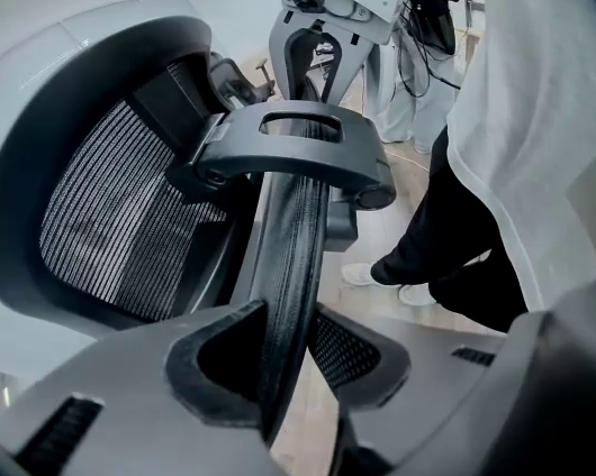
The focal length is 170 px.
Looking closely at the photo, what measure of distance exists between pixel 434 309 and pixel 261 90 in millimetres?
2105

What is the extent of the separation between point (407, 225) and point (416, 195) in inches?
8.08

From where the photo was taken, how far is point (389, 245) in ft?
2.698

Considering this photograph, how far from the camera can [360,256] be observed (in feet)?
2.814

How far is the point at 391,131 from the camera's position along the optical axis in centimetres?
103.7

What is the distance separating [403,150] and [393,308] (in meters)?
1.015

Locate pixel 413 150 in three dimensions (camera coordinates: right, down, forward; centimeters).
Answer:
(81.5, -59.0, 97.5)

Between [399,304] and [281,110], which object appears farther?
[399,304]

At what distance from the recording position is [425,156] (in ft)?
3.037

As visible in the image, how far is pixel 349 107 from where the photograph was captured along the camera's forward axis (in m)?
1.372

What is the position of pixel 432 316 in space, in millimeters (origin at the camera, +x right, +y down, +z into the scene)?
(589, 352, 615)

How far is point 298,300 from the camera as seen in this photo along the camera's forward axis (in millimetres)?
99

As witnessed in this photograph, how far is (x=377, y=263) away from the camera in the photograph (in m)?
0.723

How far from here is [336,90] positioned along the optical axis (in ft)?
0.453

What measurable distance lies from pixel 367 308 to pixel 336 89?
82.8 cm

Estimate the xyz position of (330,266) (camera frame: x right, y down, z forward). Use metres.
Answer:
(0.171, 0.154, 0.898)

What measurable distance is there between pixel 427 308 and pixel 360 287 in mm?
324

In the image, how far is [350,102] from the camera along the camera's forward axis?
1.404 meters

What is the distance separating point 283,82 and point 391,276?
658 mm
